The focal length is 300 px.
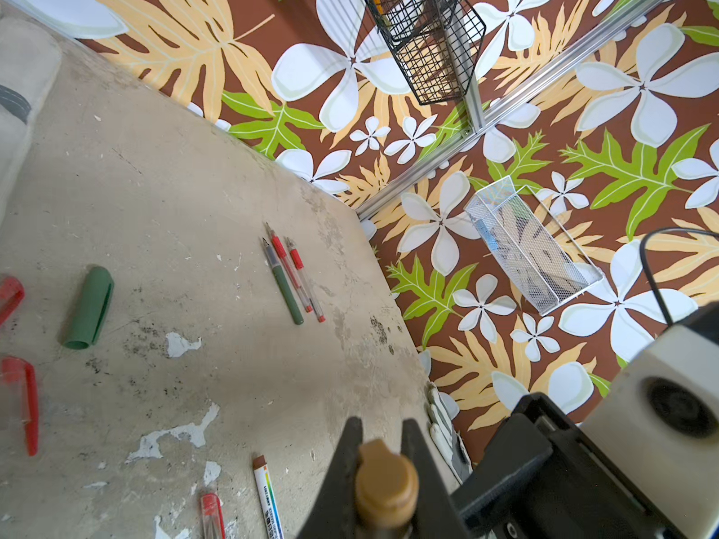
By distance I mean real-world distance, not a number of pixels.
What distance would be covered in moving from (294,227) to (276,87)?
21.5cm

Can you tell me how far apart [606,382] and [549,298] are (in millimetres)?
228

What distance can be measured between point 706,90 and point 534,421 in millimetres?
826

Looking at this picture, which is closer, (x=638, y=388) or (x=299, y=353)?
(x=638, y=388)

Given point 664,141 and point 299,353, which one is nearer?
point 299,353

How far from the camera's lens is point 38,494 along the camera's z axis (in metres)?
0.171

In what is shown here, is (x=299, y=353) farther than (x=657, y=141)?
No

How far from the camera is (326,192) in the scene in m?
0.790

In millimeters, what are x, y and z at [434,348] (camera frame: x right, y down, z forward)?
(196, 191, 767)

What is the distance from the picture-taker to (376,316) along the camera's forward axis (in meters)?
0.621

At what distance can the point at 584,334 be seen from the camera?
60.1 cm

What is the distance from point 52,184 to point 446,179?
2.483 feet

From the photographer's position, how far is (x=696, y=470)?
9.5cm

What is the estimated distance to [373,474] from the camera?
0.210ft

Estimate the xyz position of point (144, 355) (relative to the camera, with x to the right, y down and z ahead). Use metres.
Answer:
(-0.162, 0.061, 0.243)

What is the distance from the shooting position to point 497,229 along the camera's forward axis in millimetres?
632

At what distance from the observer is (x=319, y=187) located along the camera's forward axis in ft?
2.496
